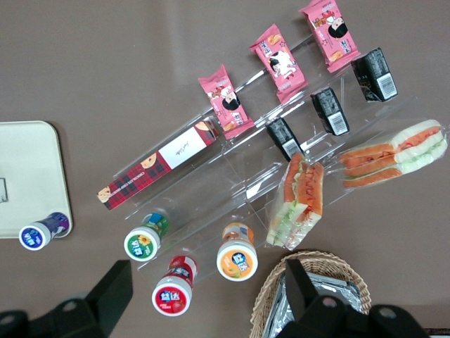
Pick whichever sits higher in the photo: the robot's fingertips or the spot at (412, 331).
The robot's fingertips.
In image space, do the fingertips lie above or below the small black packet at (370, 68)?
Below.
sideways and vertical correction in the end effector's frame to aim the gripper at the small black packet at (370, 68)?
Right: 21.3 centimetres; up: 16.7 centimetres.
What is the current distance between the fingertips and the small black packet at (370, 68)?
Around 37.1 centimetres.
